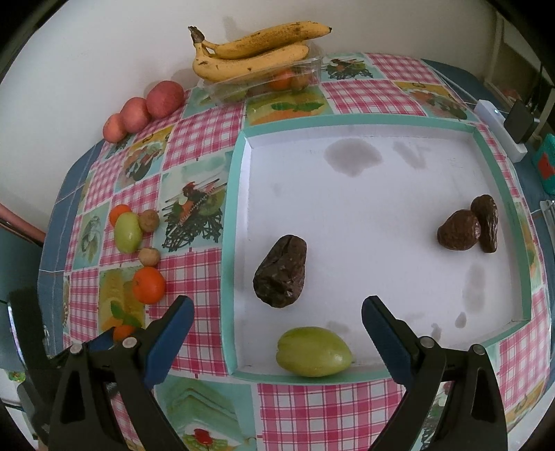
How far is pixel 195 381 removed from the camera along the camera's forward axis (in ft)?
0.539

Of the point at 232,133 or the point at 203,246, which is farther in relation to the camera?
the point at 232,133

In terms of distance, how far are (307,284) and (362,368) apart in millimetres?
88

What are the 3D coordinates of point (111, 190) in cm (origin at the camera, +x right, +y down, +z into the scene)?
(-30.0, -8.7, 29.5)

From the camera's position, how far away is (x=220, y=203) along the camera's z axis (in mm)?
225

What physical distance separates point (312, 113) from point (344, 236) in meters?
0.165

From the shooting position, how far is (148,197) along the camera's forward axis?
25.8cm

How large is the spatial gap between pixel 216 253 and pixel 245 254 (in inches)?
1.28

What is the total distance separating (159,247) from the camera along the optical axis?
22.6cm

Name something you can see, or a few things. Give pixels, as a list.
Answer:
- clear plastic punnet (264,78)

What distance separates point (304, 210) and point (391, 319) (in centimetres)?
13.1

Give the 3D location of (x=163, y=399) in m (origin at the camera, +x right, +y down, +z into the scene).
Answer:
(-0.124, 0.177, 0.159)

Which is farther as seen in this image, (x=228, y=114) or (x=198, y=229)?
(x=228, y=114)

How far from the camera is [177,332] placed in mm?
85

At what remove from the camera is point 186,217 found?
230 millimetres

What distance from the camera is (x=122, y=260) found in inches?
9.25

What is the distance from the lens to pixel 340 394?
0.448 feet

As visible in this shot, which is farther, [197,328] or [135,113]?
[135,113]
